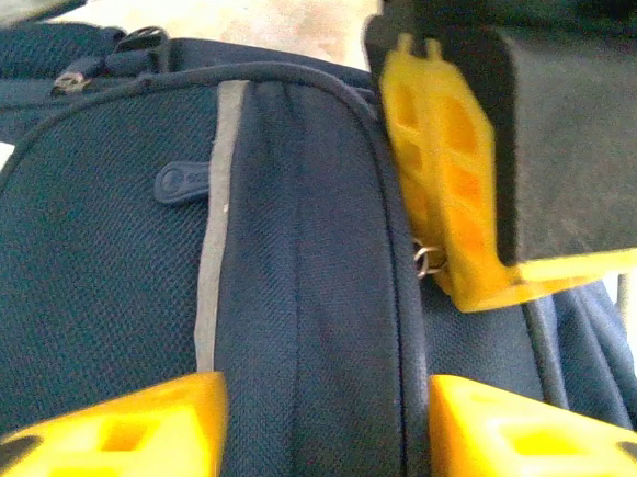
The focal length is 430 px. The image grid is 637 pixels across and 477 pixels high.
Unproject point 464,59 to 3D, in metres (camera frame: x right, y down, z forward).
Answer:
(0.022, -0.027, 0.065)

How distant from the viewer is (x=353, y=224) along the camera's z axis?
4.23 inches

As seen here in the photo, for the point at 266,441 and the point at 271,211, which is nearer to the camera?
the point at 266,441

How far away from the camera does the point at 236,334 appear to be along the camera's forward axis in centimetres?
10.4

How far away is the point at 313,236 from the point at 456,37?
0.061 m

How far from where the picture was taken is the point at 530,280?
7.4 cm

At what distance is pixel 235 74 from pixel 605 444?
125 mm

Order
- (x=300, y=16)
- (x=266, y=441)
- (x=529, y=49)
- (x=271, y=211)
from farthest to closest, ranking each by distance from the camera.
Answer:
1. (x=300, y=16)
2. (x=271, y=211)
3. (x=266, y=441)
4. (x=529, y=49)

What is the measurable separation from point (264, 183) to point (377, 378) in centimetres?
6.0

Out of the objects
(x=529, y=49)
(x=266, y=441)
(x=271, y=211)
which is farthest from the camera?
(x=271, y=211)

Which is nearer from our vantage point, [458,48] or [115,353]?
[458,48]

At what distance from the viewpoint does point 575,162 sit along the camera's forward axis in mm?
62

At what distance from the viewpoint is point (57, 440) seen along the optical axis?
6.4 centimetres

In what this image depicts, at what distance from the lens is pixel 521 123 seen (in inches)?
2.29

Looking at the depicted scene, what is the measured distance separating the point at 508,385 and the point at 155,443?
0.085 metres

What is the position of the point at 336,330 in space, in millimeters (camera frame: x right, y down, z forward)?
(4, 22, 102)

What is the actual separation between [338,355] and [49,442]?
58mm

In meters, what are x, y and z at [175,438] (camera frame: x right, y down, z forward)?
(-0.022, 0.031, 0.068)

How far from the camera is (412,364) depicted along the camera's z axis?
0.294ft

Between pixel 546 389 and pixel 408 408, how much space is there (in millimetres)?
45

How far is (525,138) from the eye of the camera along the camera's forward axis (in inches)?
2.33

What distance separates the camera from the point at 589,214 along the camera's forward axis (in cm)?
6.8
